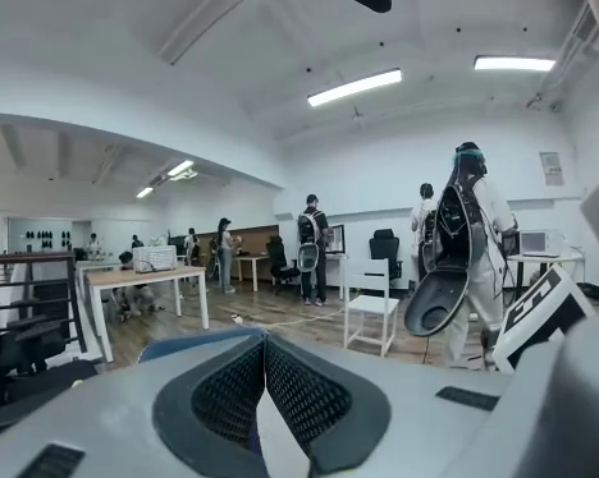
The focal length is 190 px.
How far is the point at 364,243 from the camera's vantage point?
11.323ft

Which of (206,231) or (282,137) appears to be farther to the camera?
(206,231)

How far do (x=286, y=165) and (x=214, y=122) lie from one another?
1.902 metres

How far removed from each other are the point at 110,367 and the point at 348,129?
4.621 meters

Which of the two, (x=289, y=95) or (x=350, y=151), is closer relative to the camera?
(x=289, y=95)

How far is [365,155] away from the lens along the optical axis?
3276mm

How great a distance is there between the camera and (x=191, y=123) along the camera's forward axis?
1.870 metres

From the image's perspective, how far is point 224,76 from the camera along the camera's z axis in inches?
80.77

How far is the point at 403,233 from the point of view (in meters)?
3.149

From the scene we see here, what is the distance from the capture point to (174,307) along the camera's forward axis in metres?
2.553

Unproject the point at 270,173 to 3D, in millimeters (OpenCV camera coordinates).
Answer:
(-496, -1202, 3375)

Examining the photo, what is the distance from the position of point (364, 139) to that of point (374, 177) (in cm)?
70.0

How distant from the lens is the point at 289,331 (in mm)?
1978

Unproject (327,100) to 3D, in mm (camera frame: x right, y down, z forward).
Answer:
(407, -1735, 2167)

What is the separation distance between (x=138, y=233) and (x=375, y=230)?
606.2cm

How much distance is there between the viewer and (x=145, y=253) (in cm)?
151.6

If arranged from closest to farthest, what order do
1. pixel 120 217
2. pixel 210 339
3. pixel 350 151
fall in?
pixel 210 339 → pixel 350 151 → pixel 120 217

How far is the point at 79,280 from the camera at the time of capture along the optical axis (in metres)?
2.137

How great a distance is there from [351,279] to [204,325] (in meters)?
1.664

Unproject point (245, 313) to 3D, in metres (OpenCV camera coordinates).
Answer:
(-0.721, 1.039, 2.470)

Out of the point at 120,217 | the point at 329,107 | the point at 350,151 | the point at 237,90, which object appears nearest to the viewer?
the point at 237,90

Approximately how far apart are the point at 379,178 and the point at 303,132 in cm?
158.9

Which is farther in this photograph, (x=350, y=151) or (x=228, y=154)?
(x=350, y=151)
